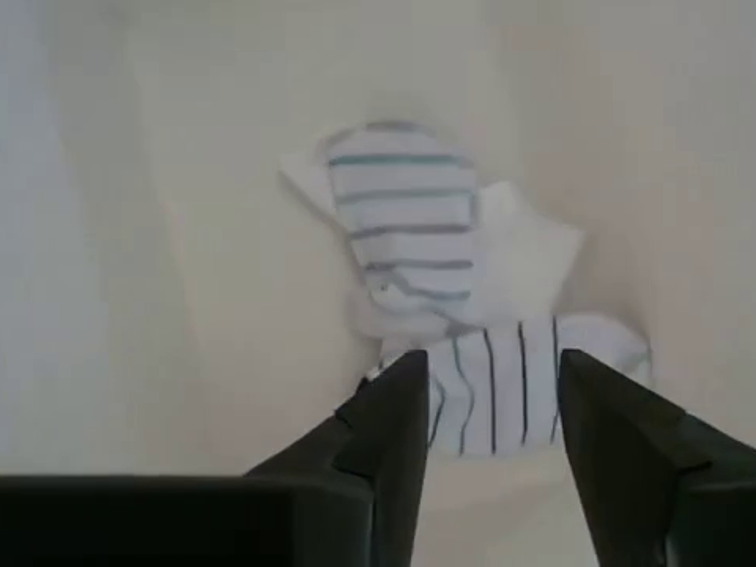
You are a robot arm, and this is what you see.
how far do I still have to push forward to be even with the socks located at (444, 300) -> roughly 18.3 cm
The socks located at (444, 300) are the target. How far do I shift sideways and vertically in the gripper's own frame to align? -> 0.8 cm left, 5.8 cm down
